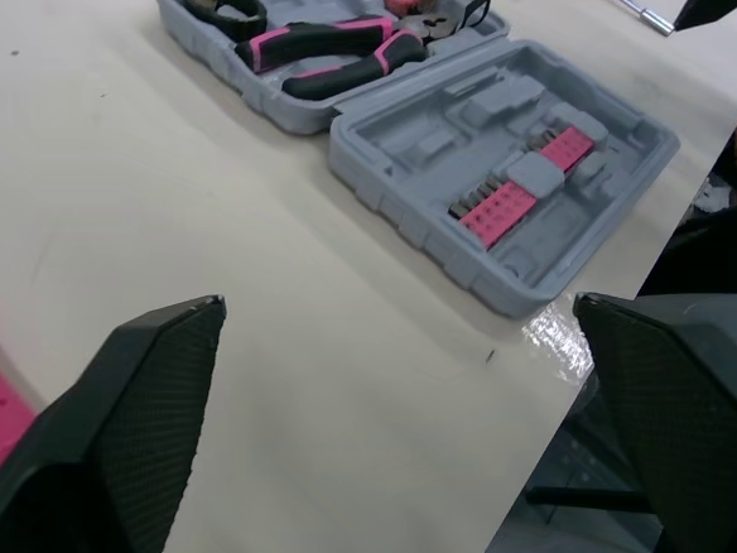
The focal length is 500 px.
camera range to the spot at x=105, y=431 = 5.8 cm
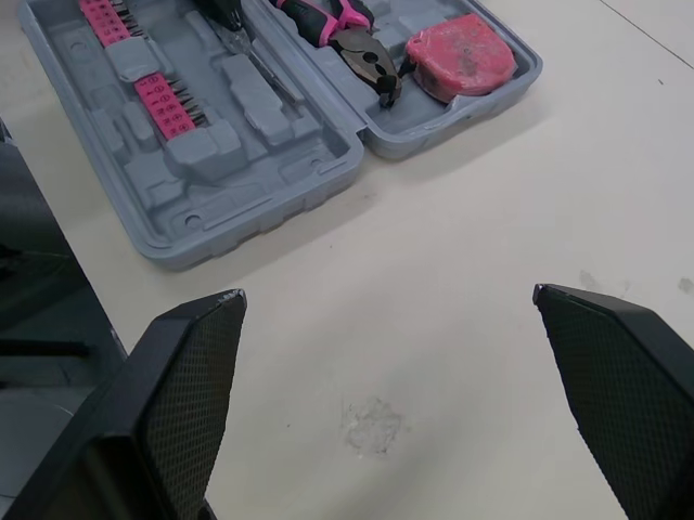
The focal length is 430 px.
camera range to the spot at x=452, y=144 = 25.0 cm
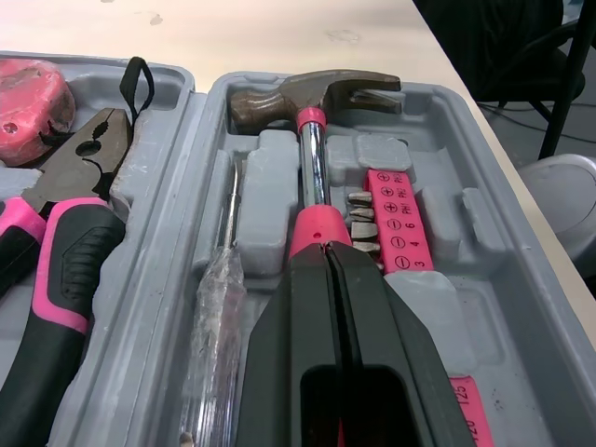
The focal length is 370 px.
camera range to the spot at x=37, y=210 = 11.9 cm
